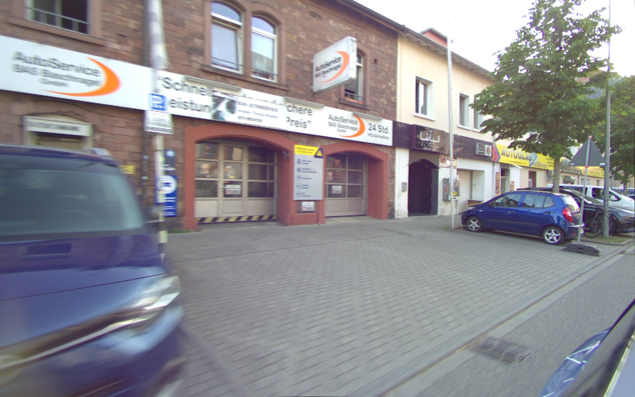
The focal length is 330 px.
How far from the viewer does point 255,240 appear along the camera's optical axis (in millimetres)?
7844

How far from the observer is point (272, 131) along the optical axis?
1022cm

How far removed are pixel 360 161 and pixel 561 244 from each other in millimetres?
7910

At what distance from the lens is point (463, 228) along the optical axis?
11555mm

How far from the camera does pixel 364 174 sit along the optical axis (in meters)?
14.5

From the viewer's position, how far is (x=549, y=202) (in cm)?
1064

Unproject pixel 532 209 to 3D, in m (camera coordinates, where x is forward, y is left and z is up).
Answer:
(10.24, -6.86, -0.44)

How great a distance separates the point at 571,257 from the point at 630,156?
18.1 metres

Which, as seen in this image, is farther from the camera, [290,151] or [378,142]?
[378,142]

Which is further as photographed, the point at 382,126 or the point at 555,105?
the point at 382,126

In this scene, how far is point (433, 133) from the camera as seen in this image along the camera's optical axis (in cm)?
1487

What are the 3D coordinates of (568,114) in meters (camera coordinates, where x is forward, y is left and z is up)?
(10.61, -8.26, 2.48)

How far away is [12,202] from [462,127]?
57.6ft

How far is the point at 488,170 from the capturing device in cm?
1876

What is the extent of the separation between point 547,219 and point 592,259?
258 centimetres

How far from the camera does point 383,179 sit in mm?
13475

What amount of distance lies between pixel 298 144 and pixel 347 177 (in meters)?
5.71

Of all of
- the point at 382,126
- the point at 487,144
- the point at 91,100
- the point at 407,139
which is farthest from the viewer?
the point at 487,144

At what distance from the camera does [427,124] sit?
14596mm

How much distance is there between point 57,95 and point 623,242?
51.8 ft

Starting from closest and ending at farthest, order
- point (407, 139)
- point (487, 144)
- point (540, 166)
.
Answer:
1. point (407, 139)
2. point (487, 144)
3. point (540, 166)

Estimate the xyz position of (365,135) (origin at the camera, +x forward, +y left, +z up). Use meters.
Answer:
(12.48, -2.00, 2.17)
